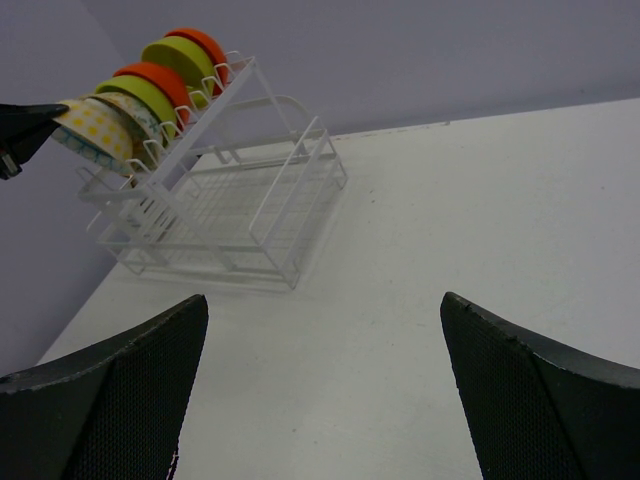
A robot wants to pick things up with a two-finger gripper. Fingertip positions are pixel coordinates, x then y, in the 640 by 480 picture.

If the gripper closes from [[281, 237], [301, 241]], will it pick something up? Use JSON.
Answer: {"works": false, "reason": "off_balance"}

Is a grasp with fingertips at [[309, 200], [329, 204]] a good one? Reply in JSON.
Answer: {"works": true}

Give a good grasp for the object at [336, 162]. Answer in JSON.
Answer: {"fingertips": [[310, 198], [330, 202]]}

